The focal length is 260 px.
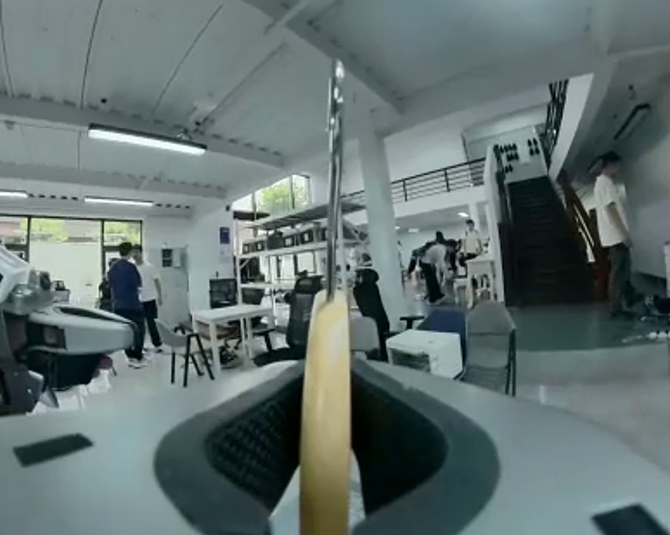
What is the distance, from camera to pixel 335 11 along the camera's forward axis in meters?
1.227

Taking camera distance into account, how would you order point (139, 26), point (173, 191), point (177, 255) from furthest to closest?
point (177, 255) > point (173, 191) > point (139, 26)

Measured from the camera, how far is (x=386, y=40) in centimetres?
151.6

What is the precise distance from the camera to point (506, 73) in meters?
1.682

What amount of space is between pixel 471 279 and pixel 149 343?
5199 millimetres

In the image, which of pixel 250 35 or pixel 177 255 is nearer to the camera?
pixel 250 35

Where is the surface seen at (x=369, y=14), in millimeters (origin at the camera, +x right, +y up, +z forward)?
(238, 1671, 1265)

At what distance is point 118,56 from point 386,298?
319.3 centimetres

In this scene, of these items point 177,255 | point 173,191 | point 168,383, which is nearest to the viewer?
point 168,383

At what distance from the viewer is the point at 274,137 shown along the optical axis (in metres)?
2.980

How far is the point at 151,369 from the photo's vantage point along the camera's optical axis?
9.423 feet

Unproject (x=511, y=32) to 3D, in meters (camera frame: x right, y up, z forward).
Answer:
(1.387, 1.766, 1.299)

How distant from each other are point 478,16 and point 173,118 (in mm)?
2931

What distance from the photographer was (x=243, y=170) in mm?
3889

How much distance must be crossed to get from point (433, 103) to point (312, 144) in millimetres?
1639

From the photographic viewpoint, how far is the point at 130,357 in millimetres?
3029

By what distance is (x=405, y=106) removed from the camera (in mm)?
2318

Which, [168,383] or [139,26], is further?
[168,383]

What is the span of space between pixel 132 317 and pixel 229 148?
254.0 cm

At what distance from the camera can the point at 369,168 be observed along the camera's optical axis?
104.86 inches

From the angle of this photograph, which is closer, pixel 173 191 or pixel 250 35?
pixel 250 35

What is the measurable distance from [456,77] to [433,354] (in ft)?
7.885

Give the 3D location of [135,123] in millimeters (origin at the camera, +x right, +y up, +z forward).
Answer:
(-2059, 1418, 2037)
